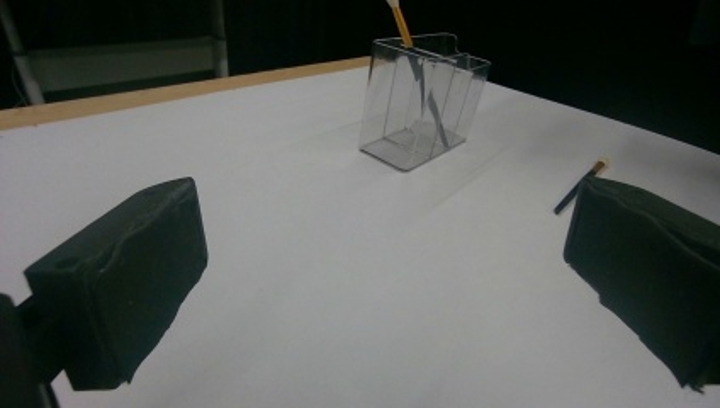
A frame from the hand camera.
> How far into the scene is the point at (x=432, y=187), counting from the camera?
approximately 0.323 m
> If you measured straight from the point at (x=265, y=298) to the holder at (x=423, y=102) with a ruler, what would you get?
approximately 0.204 m
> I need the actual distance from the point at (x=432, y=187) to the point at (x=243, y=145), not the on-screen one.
approximately 0.177 m
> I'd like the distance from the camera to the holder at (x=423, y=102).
approximately 0.310 m
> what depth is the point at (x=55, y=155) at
approximately 0.289 m
